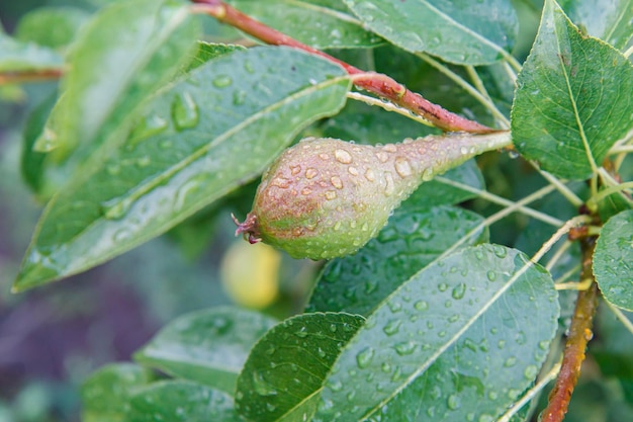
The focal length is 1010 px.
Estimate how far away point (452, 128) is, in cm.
25.2
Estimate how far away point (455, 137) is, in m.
0.25
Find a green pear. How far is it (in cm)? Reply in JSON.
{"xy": [347, 190], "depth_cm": 22.8}
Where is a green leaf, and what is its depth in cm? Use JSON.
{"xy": [184, 157], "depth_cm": 20.6}
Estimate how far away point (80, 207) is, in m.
0.20
